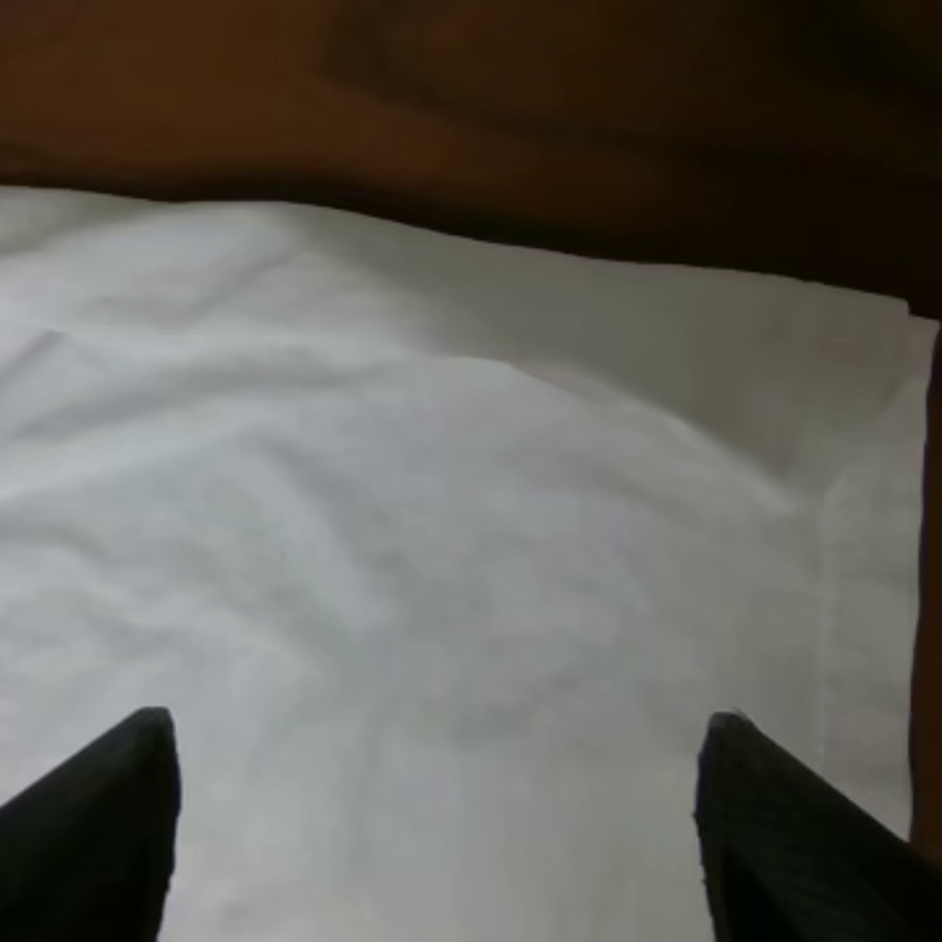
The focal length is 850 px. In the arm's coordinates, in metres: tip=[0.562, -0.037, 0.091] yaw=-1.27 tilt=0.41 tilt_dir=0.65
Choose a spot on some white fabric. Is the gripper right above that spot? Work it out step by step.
White fabric: at (433, 501)
Where the gripper would land: (504, 603)
Error right in the image ≈ -0.016 m
Error up in the image ≈ 0.023 m
Image right, in the arm's axes = (cos(yaw), sin(yaw)) = (cos(-1.27), sin(-1.27)) = (0.296, -0.955)
Image up, in the arm's axes = (-sin(yaw), cos(yaw)) = (0.955, 0.296)
Move = error right × image right + error up × image up = -0.016 × (0.296, -0.955) + 0.023 × (0.955, 0.296) = (0.017, 0.022) m
New position = tip + move = (0.562, -0.037) + (0.017, 0.022) = (0.579, -0.015) m
Distance to move = √(0.017² + 0.022²) = 0.028 m
Lined up (within 0.02 m)? 0.028 ≥ 0.02, so no
